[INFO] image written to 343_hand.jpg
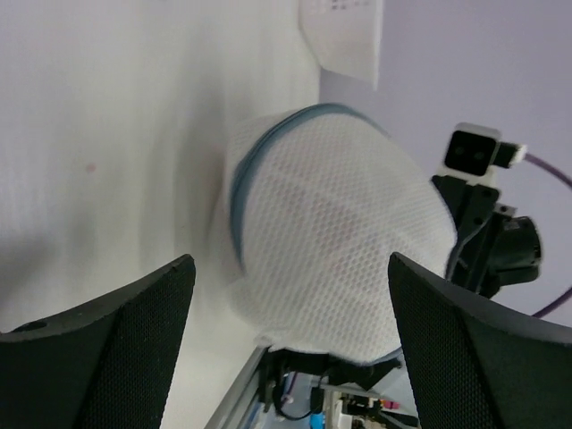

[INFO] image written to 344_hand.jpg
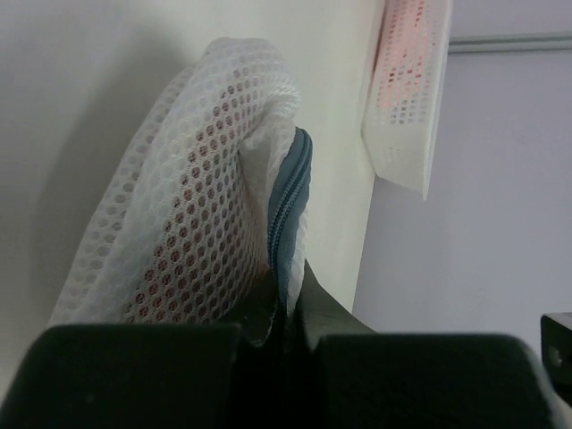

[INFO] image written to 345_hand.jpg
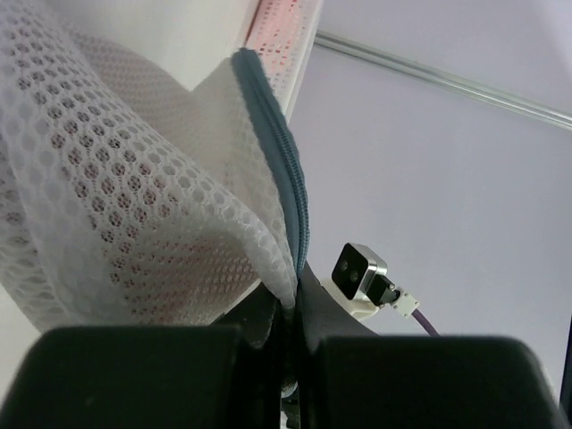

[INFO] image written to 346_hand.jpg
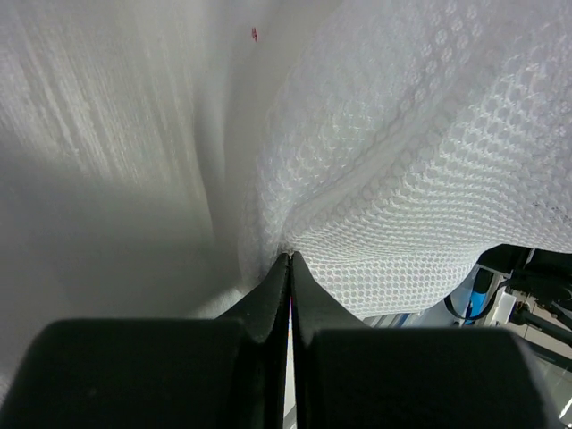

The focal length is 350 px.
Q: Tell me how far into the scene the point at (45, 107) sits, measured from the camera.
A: Approximately 0.069m.
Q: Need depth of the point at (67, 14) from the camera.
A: Approximately 0.067m.
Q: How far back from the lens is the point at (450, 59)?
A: Approximately 0.109m.
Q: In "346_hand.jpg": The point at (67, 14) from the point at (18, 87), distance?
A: Approximately 0.017m.
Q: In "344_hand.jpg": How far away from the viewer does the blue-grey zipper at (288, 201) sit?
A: Approximately 0.103m.
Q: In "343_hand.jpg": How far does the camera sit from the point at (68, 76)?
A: Approximately 0.130m.
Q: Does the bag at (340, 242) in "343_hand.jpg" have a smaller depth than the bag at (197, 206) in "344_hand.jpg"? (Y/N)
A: N.
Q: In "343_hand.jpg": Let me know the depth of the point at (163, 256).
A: Approximately 0.203m.
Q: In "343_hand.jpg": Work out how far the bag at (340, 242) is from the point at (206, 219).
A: Approximately 0.111m.
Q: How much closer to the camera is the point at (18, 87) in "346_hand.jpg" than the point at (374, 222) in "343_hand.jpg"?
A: 0.125m.
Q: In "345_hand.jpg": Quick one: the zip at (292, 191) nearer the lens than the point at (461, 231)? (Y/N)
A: Y.
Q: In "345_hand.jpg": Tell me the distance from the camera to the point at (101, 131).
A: Approximately 0.092m.
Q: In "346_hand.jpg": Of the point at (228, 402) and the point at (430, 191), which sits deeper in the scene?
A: The point at (430, 191).
